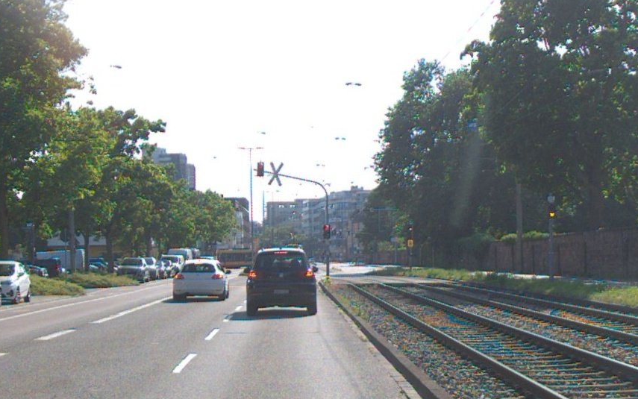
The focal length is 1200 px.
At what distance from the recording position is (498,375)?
14357 mm

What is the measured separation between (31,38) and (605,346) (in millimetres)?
32068

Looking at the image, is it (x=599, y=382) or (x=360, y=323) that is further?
(x=360, y=323)

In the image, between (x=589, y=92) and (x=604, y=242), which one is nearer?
(x=604, y=242)

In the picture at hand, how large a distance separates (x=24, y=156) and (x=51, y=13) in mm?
9735

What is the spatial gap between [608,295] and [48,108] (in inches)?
989

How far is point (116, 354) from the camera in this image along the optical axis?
57.1 feet

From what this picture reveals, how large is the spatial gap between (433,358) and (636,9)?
148 ft

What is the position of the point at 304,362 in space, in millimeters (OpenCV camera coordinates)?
(-204, 2110, 16269)

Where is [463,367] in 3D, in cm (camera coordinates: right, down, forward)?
(186, 205, 1538)

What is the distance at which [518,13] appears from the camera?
55.9 metres

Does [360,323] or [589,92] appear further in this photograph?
[589,92]

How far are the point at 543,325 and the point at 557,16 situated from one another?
1464 inches

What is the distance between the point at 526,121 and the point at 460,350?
38.8m

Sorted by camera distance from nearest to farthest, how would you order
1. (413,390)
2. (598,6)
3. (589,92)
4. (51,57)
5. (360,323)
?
(413,390) → (360,323) → (51,57) → (598,6) → (589,92)

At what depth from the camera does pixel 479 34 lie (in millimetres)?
59171

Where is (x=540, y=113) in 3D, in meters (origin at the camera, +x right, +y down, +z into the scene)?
(10.97, -4.02, 60.10)

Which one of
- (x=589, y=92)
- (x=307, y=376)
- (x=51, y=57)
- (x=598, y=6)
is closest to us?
(x=307, y=376)

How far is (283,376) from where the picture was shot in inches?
572

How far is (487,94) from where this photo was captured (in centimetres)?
5616

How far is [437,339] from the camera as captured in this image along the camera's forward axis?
20.2 meters

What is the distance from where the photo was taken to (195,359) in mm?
16844

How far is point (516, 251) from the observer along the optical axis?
7237cm
